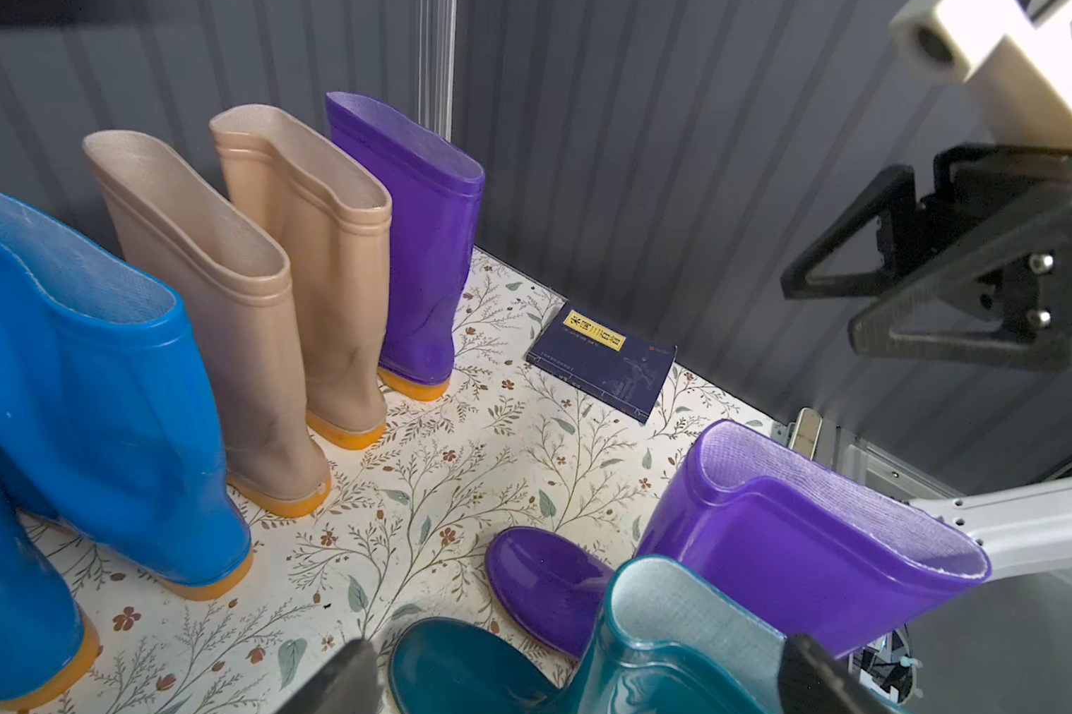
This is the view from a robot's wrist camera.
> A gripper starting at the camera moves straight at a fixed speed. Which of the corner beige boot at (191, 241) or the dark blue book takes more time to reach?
the dark blue book
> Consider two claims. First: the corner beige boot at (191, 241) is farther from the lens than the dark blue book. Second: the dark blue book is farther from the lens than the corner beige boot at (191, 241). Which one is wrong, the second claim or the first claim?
the first claim
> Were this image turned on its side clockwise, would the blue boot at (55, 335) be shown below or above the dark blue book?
above
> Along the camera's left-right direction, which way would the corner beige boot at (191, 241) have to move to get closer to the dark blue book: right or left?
right
